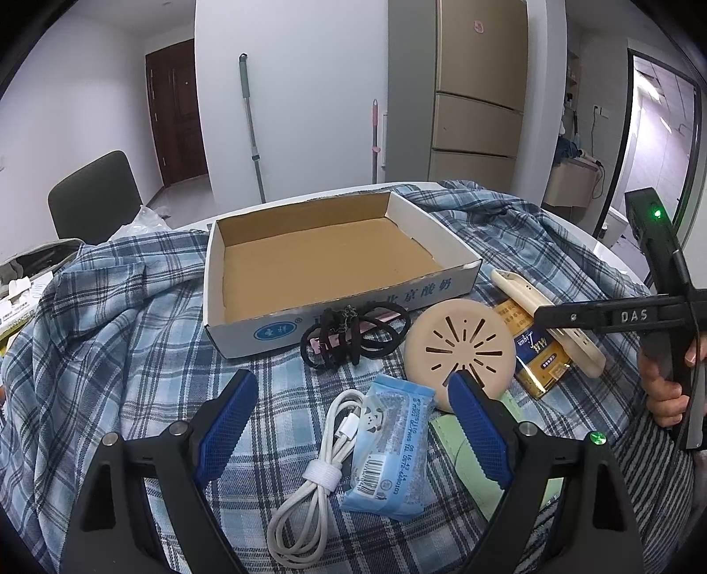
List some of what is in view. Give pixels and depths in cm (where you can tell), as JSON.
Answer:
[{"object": "white cable", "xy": [322, 468]}, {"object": "perforated round disc", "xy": [459, 349], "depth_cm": 17.1}, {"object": "blue tissue pack", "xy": [389, 446], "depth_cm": 12.0}, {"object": "case", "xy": [586, 355]}]

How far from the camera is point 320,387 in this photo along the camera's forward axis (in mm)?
184

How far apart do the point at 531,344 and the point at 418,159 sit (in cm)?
111.4

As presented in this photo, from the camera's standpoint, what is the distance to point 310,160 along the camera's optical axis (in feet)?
4.113

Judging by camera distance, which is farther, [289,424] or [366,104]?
[366,104]

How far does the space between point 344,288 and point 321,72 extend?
4.237 ft

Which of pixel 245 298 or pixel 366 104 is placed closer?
pixel 245 298

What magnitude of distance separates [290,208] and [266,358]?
195 mm

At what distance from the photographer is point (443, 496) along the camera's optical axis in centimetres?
12.1

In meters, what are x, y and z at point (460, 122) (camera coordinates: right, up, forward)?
(0.432, 0.711, 0.865)

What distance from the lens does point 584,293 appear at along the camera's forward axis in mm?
251

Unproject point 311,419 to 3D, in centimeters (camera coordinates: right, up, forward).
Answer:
(-2.7, -7.9, 16.5)

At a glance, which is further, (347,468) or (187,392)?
(187,392)

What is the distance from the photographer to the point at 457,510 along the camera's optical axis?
4.45 inches

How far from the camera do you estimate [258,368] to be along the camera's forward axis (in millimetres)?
194

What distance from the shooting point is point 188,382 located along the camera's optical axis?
178 millimetres

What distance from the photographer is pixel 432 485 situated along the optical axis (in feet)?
0.418

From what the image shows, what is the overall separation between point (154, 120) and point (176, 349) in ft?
13.566
